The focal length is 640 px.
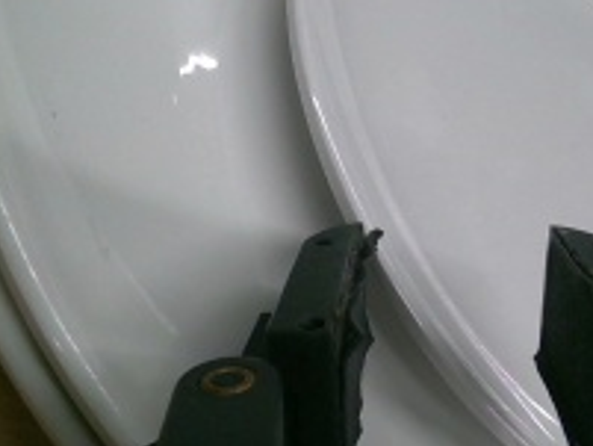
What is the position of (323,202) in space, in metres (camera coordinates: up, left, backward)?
(0.004, -0.005, -0.112)

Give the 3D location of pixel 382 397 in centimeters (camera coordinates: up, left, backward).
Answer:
(-2.7, -1.3, -9.8)

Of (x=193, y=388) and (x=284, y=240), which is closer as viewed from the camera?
(x=193, y=388)

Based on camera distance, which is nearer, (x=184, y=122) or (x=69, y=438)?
(x=69, y=438)

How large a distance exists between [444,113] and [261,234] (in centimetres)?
8.1

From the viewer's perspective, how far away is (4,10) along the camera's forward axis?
0.304 ft

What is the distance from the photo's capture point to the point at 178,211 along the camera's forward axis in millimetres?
96

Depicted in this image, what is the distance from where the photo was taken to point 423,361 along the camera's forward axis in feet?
0.340

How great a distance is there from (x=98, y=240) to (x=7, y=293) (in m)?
0.014

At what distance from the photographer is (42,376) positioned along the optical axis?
79mm

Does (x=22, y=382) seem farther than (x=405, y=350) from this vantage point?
No

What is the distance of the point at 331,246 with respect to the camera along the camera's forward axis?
93 millimetres

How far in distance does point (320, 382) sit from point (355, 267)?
2.4 centimetres

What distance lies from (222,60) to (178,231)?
0.032m

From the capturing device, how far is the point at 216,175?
0.101m

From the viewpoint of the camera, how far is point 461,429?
99 millimetres

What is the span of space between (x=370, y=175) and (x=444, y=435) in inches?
1.96

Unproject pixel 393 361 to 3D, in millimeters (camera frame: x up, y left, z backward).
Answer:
(-22, -16, -102)

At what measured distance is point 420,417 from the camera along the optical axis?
9.8 cm

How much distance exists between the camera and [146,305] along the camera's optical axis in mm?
90

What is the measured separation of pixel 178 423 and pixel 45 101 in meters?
0.051
